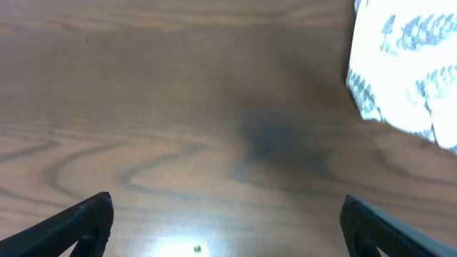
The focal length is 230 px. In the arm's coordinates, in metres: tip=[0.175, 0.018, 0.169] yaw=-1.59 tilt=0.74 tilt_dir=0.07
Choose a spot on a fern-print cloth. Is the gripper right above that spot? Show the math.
Fern-print cloth: at (402, 81)
Where the gripper would land: (238, 205)
Error right in the picture ≈ 0.180 m
Error up in the picture ≈ 0.130 m
Picture right, in the arm's axes = (cos(yaw), sin(yaw)) = (cos(-1.59), sin(-1.59)) = (-0.019, -1.000)
Picture up, in the arm's axes = (-sin(yaw), cos(yaw)) = (1.000, -0.019)
Move = error right × picture right + error up × picture up = 0.180 × (-0.019, -1.000) + 0.130 × (1.000, -0.019) = (0.127, -0.182) m
Target = tip + move = (0.175, 0.018) + (0.127, -0.182) = (0.302, -0.164) m
Distance to move = √(0.127² + (-0.182)²) = 0.222 m
Lined up (within 0.02 m)? 0.222 ≥ 0.02, so no
